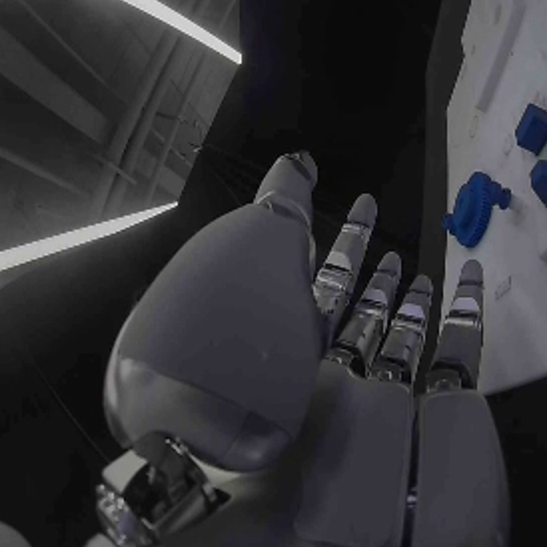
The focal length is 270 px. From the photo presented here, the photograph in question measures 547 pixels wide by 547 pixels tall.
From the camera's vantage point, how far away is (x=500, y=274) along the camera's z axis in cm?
15.3

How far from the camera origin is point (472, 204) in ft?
0.621

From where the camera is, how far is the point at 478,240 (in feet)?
0.627

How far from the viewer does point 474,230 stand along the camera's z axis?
0.189 m

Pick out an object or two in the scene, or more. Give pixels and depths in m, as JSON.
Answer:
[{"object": "knob", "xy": [482, 208], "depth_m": 0.177}]

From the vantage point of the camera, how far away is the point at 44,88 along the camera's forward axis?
4.936 ft
